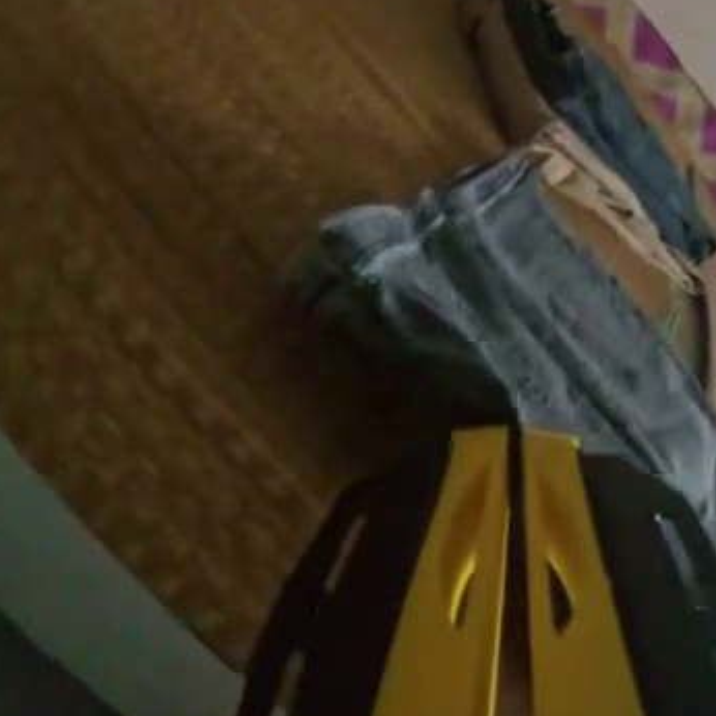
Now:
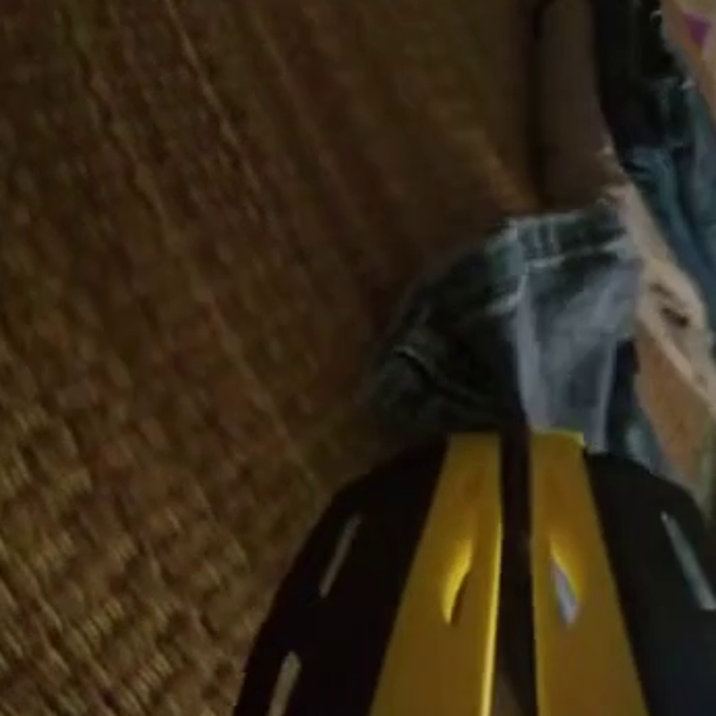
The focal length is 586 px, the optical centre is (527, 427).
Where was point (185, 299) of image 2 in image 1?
[372, 179]
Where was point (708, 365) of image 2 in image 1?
[659, 246]
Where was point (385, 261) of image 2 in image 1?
[444, 173]
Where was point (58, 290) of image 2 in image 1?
[327, 170]
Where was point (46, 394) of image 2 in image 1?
[336, 203]
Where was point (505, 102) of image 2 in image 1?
[472, 95]
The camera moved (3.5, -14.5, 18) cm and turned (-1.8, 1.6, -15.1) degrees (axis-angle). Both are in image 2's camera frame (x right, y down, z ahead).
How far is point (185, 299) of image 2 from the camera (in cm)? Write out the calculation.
Same point in image 1: (372, 179)
Lens distortion: too large to triangulate
Estimated depth ≈ 14.3 cm
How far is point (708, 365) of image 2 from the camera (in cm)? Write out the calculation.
Same point in image 1: (659, 246)
Lens distortion: too large to triangulate
Estimated depth ≈ 54.0 cm
